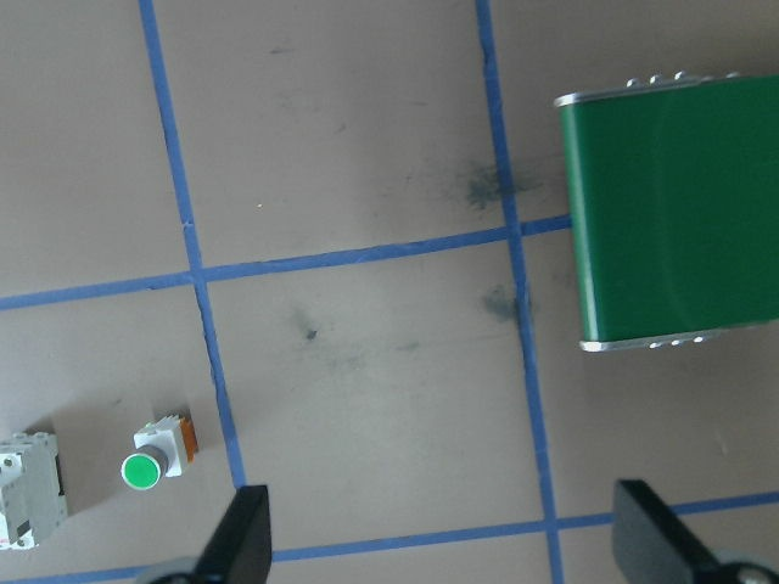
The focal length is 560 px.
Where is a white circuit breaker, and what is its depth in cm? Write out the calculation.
Location: (33, 507)
Edges: (33, 434), (33, 546)
Span in the image = 546 - 434 = 112 px
Actual span ~ 8.3 cm
Distance from the camera = focal length * actual span / span in the image = 560 * 8.3 / 112 = 41.5 cm
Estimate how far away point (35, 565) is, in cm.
46.9
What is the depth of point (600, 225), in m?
0.348
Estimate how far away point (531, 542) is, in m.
0.450
